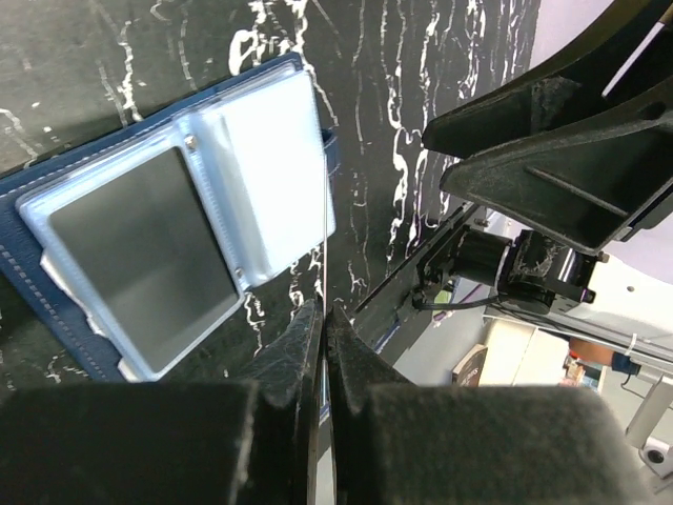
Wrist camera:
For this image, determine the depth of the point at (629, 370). 75.1 cm
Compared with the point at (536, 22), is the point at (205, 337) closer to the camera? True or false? True
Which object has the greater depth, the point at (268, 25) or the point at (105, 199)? The point at (268, 25)
